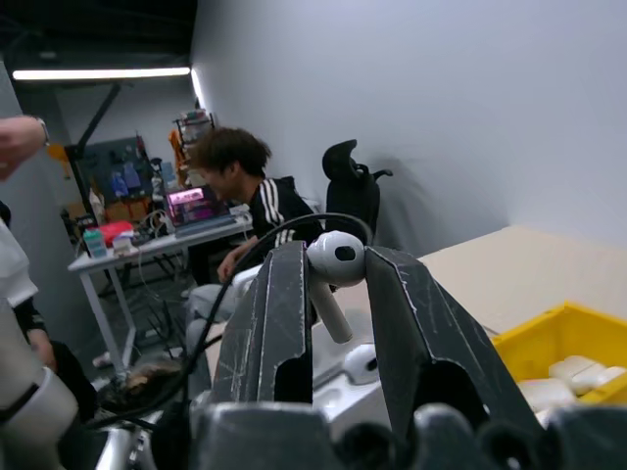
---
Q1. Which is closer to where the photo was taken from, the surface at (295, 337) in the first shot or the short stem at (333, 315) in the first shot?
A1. surface at (295, 337) in the first shot

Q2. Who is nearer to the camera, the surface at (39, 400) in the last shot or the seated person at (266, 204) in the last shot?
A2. surface at (39, 400) in the last shot

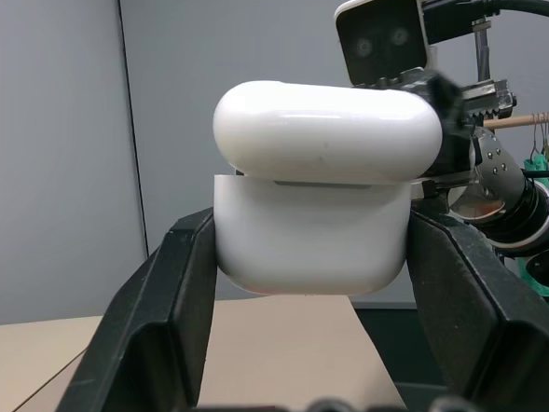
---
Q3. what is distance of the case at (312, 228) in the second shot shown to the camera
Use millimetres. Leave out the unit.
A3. 89

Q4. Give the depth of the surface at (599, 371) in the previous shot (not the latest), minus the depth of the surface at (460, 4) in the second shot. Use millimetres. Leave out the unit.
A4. 217

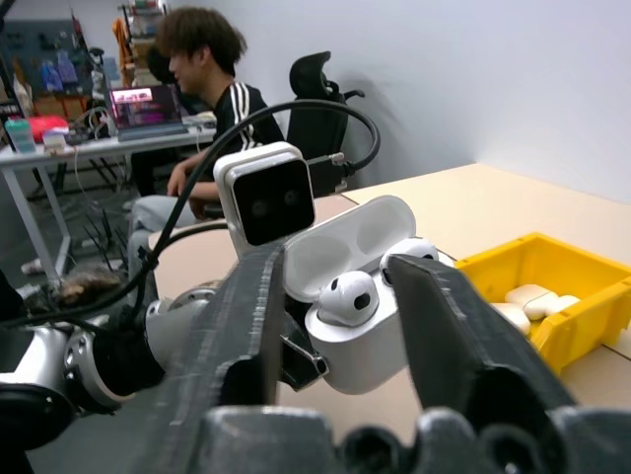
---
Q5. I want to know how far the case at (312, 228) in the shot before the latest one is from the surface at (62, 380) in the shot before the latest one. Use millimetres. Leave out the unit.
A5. 489

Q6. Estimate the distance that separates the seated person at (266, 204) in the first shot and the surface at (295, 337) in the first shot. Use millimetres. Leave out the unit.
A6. 1103

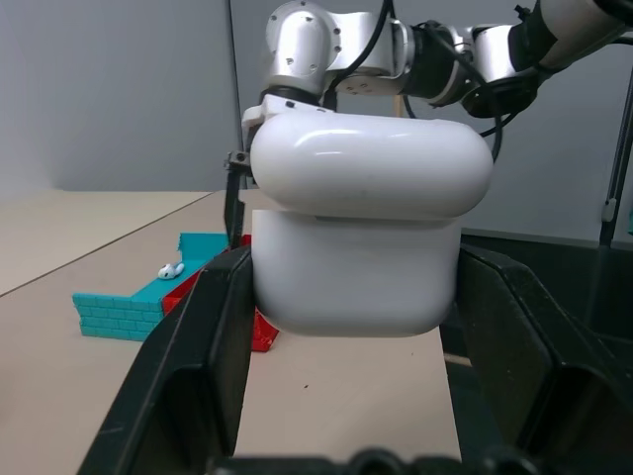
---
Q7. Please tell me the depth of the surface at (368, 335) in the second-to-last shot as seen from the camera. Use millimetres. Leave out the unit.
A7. 159

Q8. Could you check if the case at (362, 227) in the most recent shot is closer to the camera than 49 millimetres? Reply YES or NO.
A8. NO

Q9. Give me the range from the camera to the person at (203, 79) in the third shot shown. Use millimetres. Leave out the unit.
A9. 1075

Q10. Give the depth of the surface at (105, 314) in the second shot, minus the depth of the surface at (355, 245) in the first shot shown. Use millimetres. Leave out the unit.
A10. -39

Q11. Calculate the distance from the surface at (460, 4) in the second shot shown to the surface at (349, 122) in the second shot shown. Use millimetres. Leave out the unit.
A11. 141

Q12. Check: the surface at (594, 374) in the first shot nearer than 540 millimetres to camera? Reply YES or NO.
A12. YES

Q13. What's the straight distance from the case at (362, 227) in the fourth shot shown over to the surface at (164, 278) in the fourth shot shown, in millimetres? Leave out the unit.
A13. 320

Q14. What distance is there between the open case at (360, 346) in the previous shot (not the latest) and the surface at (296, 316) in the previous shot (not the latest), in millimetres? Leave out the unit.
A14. 38

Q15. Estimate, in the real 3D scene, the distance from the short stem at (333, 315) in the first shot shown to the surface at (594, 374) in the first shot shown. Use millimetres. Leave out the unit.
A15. 390

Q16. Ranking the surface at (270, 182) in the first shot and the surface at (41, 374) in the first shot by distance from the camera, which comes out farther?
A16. surface at (270, 182) in the first shot

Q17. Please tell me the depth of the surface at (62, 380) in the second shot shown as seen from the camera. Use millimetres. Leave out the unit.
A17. 443

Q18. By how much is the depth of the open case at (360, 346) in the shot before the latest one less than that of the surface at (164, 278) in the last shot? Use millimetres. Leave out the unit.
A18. 204

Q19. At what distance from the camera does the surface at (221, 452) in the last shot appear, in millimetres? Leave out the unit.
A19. 68

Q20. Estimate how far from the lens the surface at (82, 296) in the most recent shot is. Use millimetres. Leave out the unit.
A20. 270

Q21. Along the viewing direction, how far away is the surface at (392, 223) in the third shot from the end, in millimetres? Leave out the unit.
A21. 89

